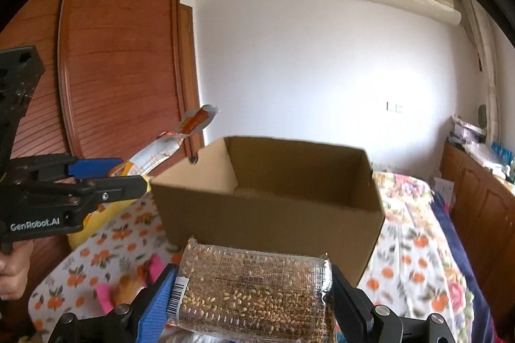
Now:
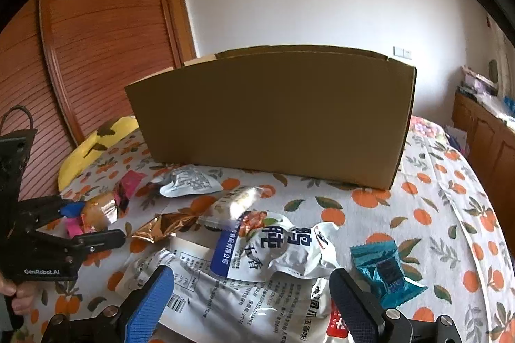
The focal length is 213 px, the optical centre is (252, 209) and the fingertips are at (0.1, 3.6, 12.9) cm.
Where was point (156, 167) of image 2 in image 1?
[172, 250]
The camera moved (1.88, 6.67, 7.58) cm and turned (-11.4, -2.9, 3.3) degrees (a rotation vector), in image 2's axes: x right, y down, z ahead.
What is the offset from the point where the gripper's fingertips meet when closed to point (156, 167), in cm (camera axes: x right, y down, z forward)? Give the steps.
Same point in image 1: (172, 250)
Lens distortion: too large to triangulate
Depth by eye: about 27.1 cm
Right of the camera: about -13.4 cm
Down from the camera: about -5.9 cm
Offset = (right, down, depth) - fingertips = (-13.4, -5.9, 27.1) - (0.1, 3.6, 12.9) = (-13.5, -9.5, 14.2) cm
Between the fingers? no
